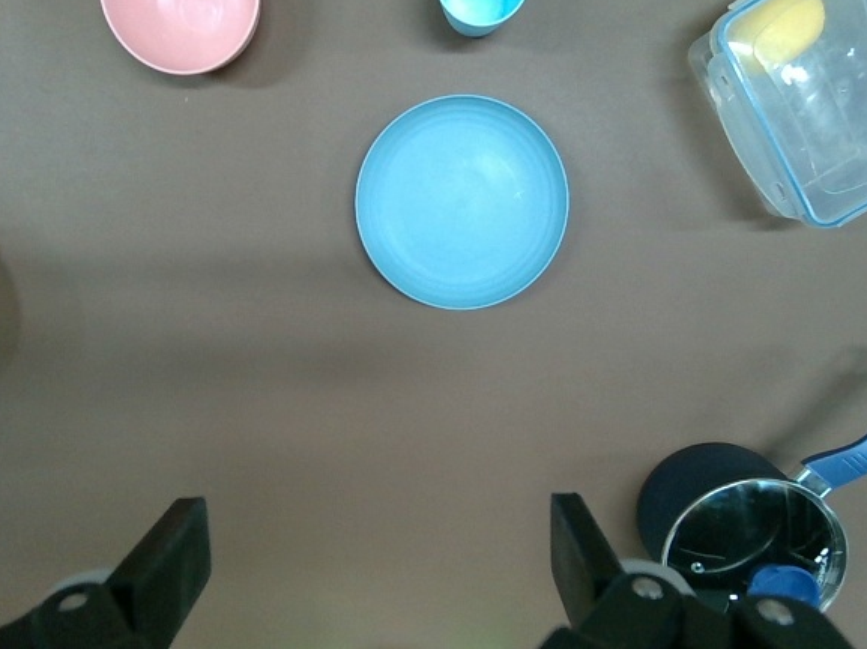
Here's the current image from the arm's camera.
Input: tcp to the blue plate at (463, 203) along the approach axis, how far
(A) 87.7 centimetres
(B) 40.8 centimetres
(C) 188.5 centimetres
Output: (B)
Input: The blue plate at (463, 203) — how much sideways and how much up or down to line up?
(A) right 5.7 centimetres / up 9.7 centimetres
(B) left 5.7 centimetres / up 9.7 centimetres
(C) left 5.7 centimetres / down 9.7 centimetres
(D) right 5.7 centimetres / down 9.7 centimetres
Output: (A)
